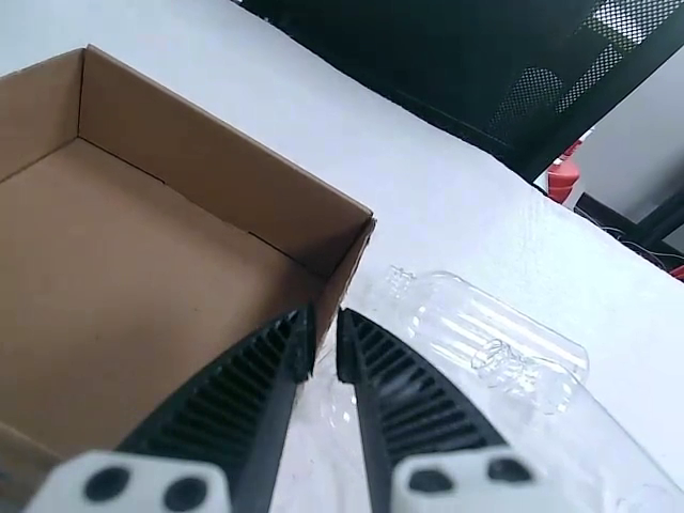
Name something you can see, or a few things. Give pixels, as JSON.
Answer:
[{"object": "clear bottle", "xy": [497, 337]}]

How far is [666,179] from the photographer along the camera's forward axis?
213.2 cm

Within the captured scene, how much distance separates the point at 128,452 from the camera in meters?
0.08

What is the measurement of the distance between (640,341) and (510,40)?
12.80 inches

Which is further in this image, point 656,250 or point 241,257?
point 656,250

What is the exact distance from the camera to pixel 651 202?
7.277 ft

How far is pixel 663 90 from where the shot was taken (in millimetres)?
1914

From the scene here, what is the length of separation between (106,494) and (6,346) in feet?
0.47

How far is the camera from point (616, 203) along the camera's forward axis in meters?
2.28

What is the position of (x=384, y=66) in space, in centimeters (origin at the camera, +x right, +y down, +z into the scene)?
(3.7, -22.6, 57.5)

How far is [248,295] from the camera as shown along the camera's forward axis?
0.783 ft

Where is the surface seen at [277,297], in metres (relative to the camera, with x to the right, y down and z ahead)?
(-0.038, 0.021, 0.245)

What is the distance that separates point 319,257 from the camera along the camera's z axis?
257 mm

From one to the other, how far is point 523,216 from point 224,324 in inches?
10.82

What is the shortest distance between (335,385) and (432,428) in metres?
0.15

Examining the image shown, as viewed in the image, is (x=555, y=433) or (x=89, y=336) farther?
(x=555, y=433)

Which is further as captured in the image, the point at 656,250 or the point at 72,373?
the point at 656,250

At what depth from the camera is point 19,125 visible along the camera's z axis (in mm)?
208
